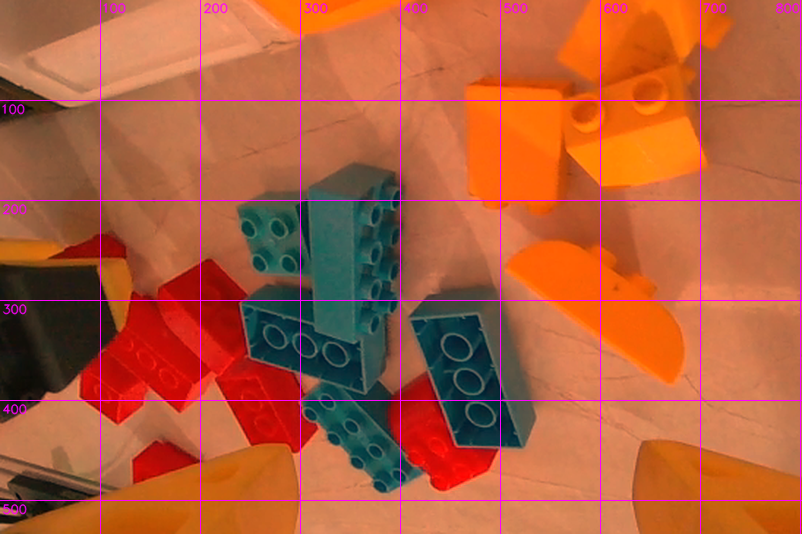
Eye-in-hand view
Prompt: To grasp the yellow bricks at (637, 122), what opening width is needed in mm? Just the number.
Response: 32

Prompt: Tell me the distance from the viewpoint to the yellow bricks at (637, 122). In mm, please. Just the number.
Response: 146

